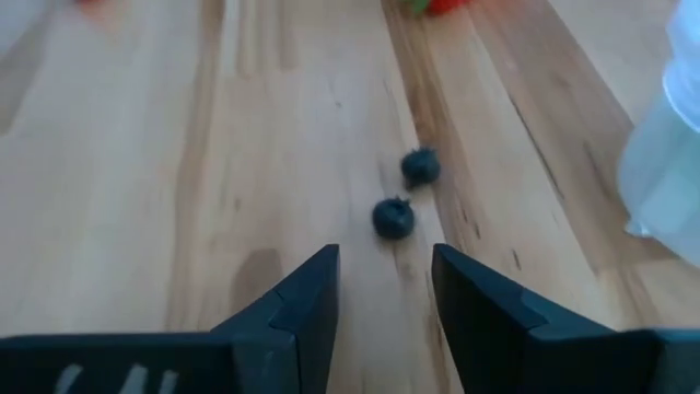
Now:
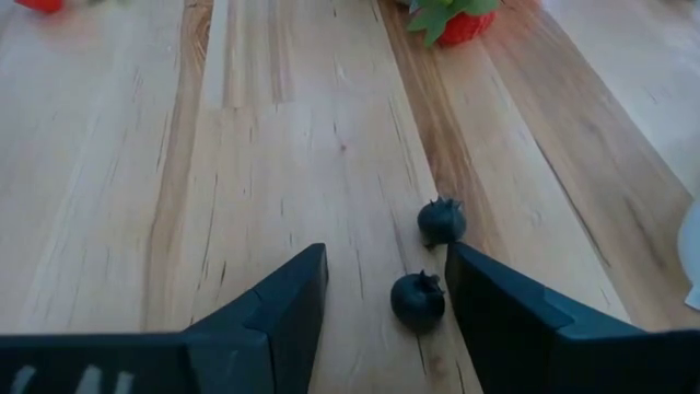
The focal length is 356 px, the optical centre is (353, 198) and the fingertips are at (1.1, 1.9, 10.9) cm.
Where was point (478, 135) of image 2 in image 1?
[456, 88]
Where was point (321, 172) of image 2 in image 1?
[319, 128]
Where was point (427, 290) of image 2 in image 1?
[401, 211]
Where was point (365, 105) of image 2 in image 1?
[359, 68]
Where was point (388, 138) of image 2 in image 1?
[378, 94]
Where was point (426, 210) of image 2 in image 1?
[407, 158]
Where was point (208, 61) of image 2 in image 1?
[224, 32]
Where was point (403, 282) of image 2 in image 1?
[382, 204]
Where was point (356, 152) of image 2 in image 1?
[349, 108]
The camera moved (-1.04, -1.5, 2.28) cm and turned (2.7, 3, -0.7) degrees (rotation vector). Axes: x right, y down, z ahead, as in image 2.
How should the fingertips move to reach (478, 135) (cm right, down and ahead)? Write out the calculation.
Same point in image 1: (456, 88)
Lens distortion: small
With the camera's turn undone = (456, 88) rotated by (-2.7, -3, 0.7) degrees = (436, 109)
Shift in x = 436 - 478 = -42 px
Pixels from centre = 436 - 353 = 83 px
Depth = (focal length × move right - pixels from centre × move ahead) / shift = (356 × (-1.04) - 83 × 2.28) / (-42) = (-370.24 - 189.24) / (-42) = -559.48 / (-42) = 13.3 cm
Right of the camera = (x - centre x) × depth / focal length = (478 - 353) × 13.3 / 356 = 4.7 cm
Down from the camera = (y - centre y) × depth / focal length = (135 - 198) × 13.3 / 356 = -2.4 cm
Offset = (right, down, depth) - fingertips = (4.7, -2.4, 13.3) - (1.1, 1.9, 10.9) = (3.6, -4.3, 2.4) cm
Is that point where the fingertips would close? no
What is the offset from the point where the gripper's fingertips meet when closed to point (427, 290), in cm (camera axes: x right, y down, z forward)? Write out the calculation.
Same point in image 1: (401, 211)
Lens distortion: small
With the camera's turn undone = (401, 211) rotated by (-2.7, -3, 0.7) degrees = (382, 228)
Shift in y = 228 - 290 = -62 px
Pixels from centre = 228 - 198 = 30 px
Depth = (focal length × move down - pixels from centre × move ahead) / shift = (356 × (-1.5) - 30 × 2.28) / (-62) = (-534 - 68.4) / (-62) = -602.4 / (-62) = 9.7 cm
Right of the camera = (x - centre x) × depth / focal length = (427 - 353) × 9.7 / 356 = 2.0 cm
Down from the camera = (y - centre y) × depth / focal length = (290 - 198) × 9.7 / 356 = 2.5 cm
Offset = (right, down, depth) - fingertips = (2.0, 2.5, 9.7) - (1.1, 1.9, 10.9) = (0.9, 0.6, -1.2) cm
Is that point where the fingertips would close? yes
